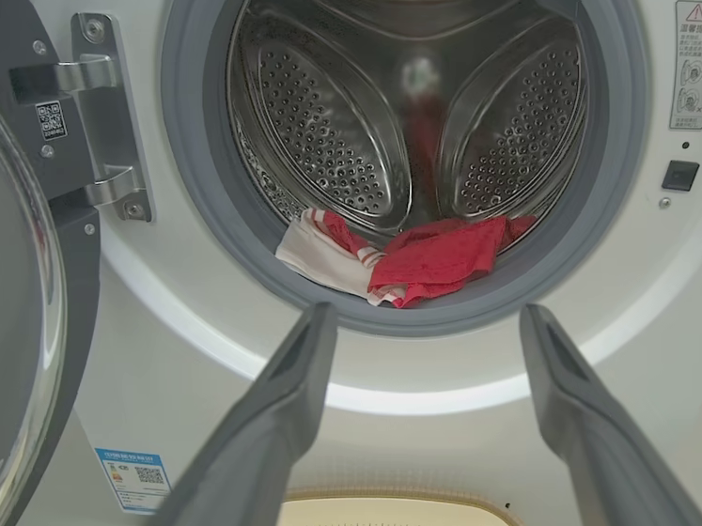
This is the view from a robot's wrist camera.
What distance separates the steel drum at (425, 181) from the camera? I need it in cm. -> About 67.8 cm.
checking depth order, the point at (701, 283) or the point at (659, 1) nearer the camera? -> The point at (659, 1), it seems.
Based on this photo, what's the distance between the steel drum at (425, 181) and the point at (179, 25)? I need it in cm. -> About 42.9 cm apart.
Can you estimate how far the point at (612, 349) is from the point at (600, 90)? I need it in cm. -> Roughly 20.5 cm.
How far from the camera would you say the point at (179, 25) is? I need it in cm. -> Around 30.8 cm.
